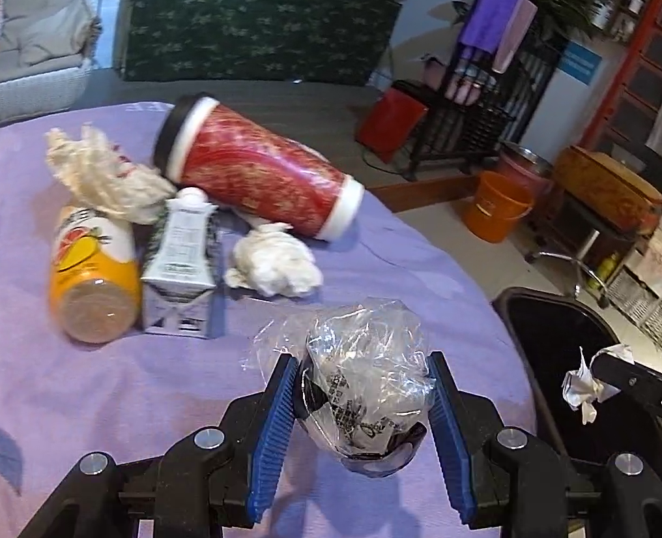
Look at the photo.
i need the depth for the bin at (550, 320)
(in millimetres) 487mm
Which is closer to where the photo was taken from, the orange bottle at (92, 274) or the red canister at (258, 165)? the orange bottle
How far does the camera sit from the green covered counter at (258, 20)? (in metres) 2.080m
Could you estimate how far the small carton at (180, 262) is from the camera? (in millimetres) 238mm
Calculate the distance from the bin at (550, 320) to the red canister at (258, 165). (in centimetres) 42.8cm
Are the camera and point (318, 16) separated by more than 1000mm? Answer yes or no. yes
